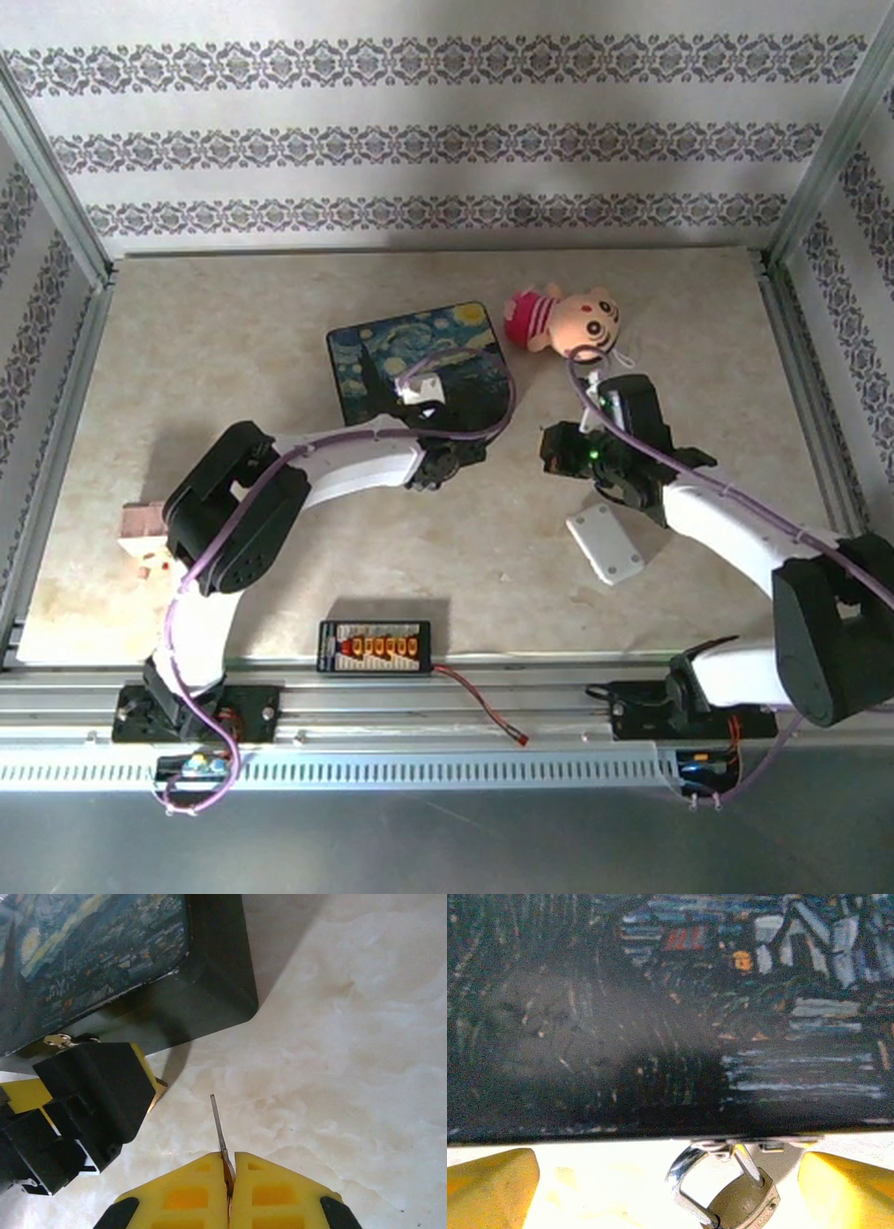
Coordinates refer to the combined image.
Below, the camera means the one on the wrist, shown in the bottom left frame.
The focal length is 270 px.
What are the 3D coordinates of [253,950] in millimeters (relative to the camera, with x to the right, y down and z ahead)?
(23, -87, 212)

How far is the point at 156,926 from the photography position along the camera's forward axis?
0.140 metres

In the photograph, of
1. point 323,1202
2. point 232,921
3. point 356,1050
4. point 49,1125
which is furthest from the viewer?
point 232,921

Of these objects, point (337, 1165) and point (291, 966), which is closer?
point (337, 1165)

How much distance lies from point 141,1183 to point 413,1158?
0.640 ft

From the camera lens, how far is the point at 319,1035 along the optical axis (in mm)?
174

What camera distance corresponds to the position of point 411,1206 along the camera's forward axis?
0.135 metres

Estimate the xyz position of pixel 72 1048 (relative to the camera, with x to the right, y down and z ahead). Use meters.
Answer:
(-0.077, -0.007, 0.137)

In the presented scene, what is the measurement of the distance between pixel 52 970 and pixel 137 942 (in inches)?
3.49

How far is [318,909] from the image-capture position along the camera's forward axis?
0.623 ft

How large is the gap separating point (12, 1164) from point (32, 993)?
0.125 metres

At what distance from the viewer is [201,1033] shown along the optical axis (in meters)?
0.210

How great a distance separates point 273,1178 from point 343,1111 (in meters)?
0.102

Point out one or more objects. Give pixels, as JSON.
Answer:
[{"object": "thin silvery key", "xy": [219, 1128]}]

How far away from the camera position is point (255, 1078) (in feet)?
0.626

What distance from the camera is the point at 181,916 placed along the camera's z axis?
13.2cm

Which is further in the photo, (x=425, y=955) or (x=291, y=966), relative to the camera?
(x=291, y=966)

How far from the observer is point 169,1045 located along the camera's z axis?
225 mm
